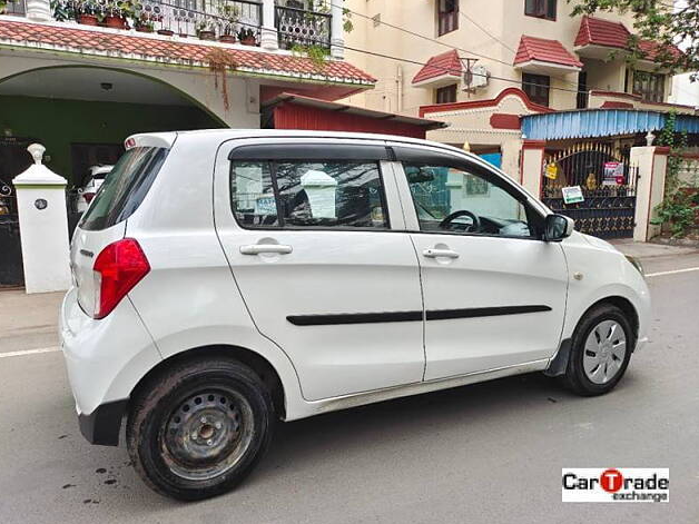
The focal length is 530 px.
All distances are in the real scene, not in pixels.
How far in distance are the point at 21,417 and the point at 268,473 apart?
1.90 meters

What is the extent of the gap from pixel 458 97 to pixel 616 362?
646 inches

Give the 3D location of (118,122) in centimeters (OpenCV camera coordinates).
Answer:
(-600, -361, 1386)

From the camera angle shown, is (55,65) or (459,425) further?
(55,65)

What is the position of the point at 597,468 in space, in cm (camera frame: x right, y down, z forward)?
(134, 112, 289)

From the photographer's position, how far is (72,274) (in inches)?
120

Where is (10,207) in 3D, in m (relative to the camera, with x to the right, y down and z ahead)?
(-5.70, -0.92, 8.96)

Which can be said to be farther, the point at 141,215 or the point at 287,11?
the point at 287,11

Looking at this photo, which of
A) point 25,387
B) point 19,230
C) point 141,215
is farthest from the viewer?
point 19,230

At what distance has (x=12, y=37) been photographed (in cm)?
831

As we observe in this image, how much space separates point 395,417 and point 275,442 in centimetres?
82

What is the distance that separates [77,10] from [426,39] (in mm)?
13603

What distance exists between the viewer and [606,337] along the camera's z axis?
12.4 ft

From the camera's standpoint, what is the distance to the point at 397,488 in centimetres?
273

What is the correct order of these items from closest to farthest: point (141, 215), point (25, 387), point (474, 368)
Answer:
point (141, 215)
point (474, 368)
point (25, 387)

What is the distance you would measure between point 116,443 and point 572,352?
2900 mm

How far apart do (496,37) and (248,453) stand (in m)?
17.1

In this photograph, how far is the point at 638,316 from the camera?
12.8 feet

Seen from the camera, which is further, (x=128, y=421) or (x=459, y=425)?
(x=459, y=425)

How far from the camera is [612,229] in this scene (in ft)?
42.4

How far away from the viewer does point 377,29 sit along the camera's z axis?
22.7 metres

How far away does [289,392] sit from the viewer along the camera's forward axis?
2.78m

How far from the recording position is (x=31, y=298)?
703cm
